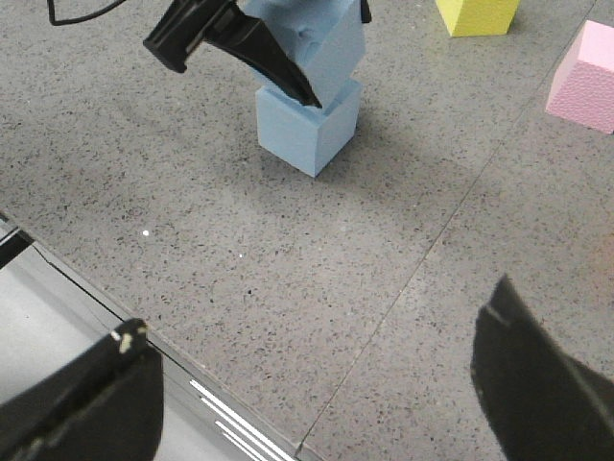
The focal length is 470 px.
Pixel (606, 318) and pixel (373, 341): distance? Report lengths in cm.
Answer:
16.4 centimeters
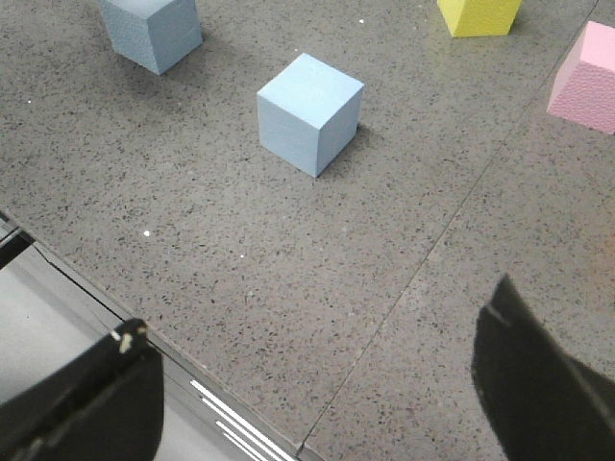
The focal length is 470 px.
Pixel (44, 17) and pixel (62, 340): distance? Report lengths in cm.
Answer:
82.8 centimeters
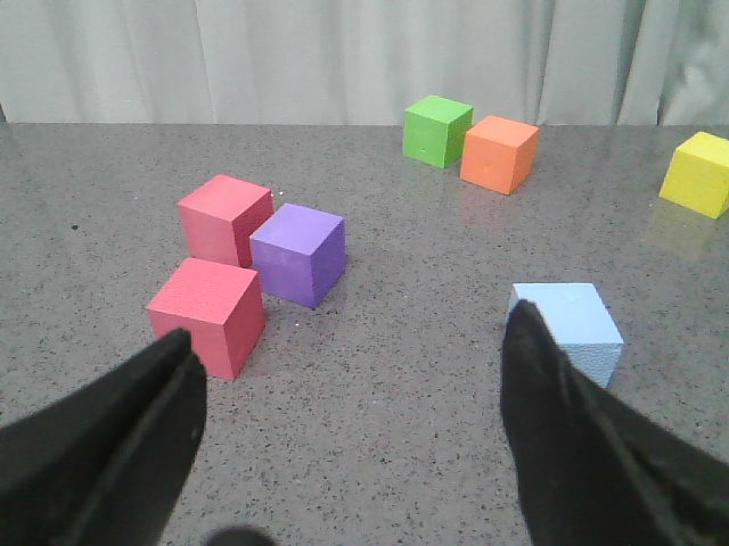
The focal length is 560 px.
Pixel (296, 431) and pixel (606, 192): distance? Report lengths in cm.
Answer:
44.3 centimeters
